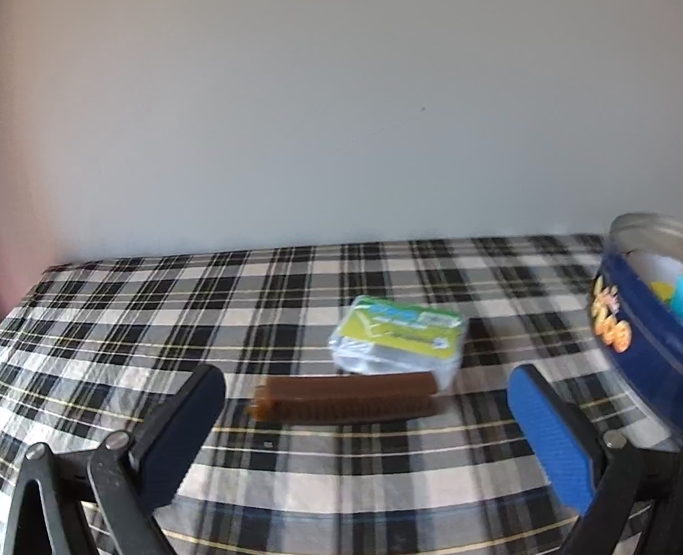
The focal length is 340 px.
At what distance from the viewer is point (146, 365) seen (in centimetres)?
22.0

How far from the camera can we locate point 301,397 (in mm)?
165

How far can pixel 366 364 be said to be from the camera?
200 millimetres

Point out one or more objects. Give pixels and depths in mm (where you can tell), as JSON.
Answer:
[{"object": "brown bar", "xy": [345, 395], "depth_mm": 164}, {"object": "round blue tin", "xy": [654, 352]}, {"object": "green label", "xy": [398, 339], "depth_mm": 197}]

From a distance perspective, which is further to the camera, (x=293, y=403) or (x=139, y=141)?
(x=139, y=141)

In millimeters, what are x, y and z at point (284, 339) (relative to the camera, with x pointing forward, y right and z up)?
(241, -41, -45)

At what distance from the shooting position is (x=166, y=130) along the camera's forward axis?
0.296m

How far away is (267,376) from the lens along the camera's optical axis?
211mm

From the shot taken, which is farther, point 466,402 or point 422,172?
point 422,172

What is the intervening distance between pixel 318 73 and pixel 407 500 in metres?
0.328

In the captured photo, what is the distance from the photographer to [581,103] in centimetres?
26.8

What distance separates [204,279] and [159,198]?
114 millimetres

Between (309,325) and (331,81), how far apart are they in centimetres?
21.7

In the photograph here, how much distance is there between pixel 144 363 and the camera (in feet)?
0.726

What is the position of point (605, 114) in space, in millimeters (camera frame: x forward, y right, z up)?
(270, 299, 187)

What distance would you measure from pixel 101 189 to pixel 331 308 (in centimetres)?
31.4

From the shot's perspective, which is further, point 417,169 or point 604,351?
point 417,169

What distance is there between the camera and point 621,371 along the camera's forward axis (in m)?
0.167
